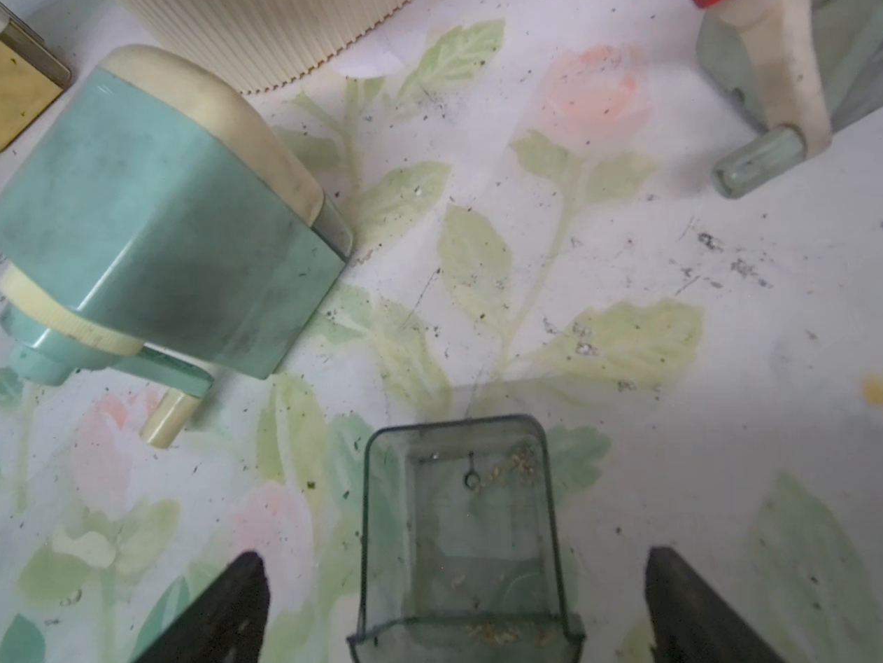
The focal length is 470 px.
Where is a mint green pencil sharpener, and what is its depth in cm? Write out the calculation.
Location: (158, 227)
Edges: (62, 381), (261, 118)
Apparent size = √((261 − 62)² + (381 − 118)²) = 330 px
Actual size ≈ 8.4 cm
Depth = focal length × actual size / apparent size = 470 × 8.4 / 330 = 12.0 cm
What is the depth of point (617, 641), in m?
0.126
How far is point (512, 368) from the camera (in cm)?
15.5
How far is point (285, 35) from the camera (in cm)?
20.0
